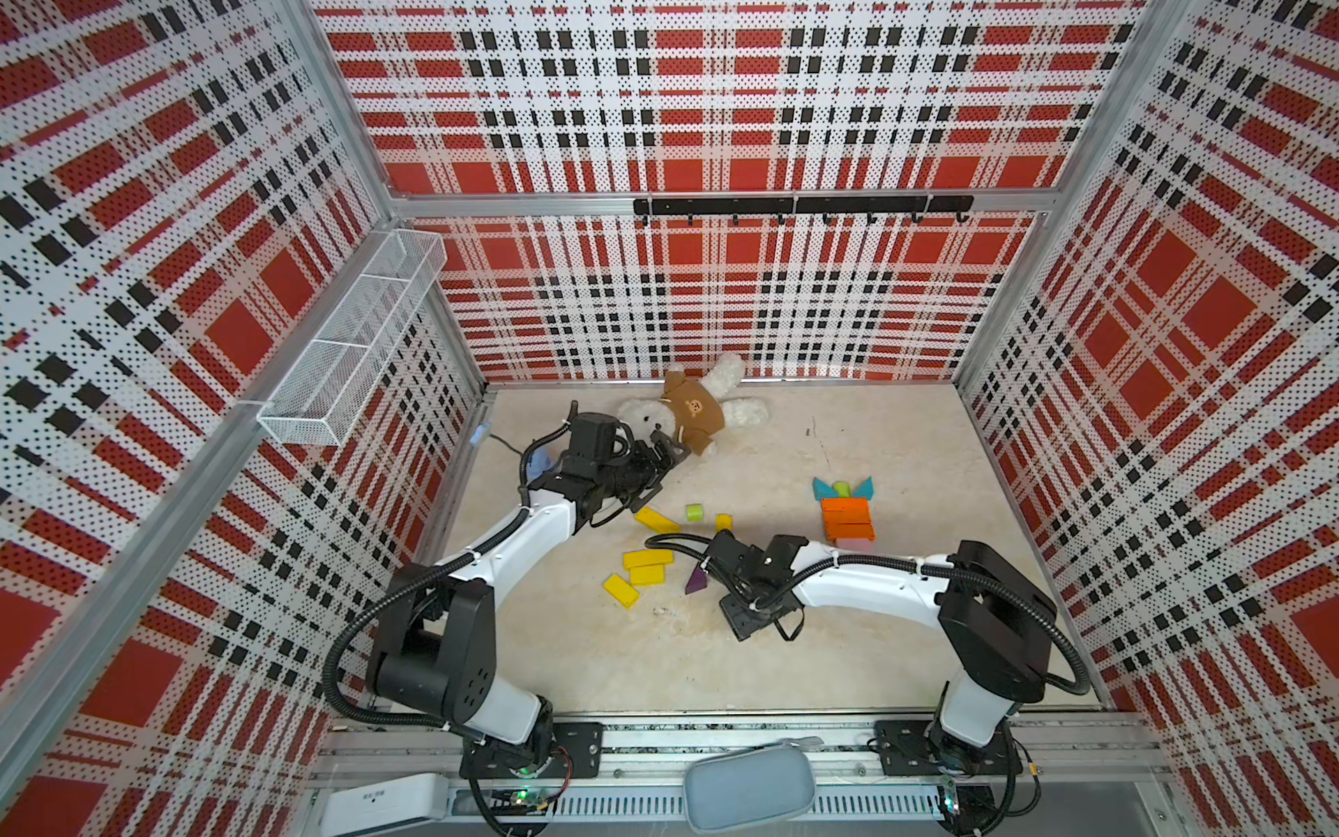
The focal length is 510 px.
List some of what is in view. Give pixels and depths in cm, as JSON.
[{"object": "teal triangle block", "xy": [821, 491], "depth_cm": 102.5}, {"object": "white wire mesh basket", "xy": [320, 403], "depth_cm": 69.3}, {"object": "yellow small block", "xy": [622, 591], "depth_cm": 90.6}, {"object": "yellow short block", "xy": [641, 575], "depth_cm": 91.5}]
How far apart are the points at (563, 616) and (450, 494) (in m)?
0.386
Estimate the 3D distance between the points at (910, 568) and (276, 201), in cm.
91.8
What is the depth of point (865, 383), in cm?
127.4
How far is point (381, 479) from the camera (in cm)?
90.2
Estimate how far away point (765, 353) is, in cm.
124.6
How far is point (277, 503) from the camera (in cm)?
68.4
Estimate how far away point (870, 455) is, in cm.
109.2
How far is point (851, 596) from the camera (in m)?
0.543
